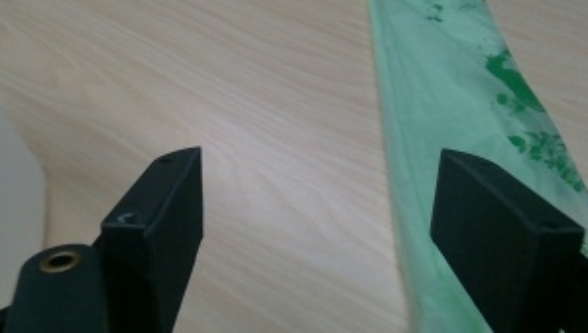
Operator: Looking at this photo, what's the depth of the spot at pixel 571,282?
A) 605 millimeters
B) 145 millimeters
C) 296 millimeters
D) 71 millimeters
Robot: D)
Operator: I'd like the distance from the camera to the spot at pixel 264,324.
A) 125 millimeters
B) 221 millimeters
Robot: B)
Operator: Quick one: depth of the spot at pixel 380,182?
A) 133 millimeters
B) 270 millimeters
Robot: B)
